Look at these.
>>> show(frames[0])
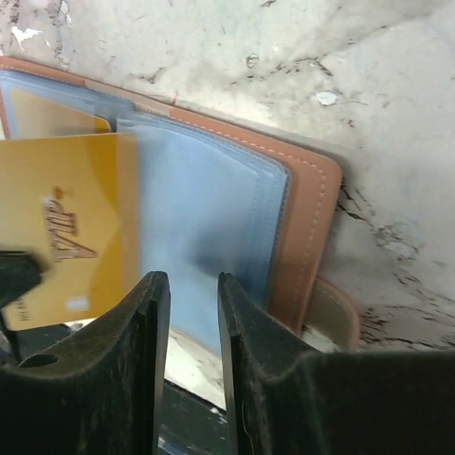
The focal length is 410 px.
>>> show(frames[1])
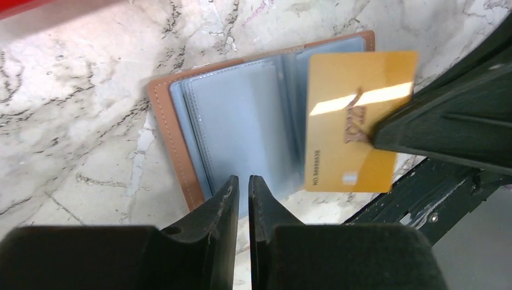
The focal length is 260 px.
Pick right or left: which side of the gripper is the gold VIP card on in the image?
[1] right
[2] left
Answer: 1
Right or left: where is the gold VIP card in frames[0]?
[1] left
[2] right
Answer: 1
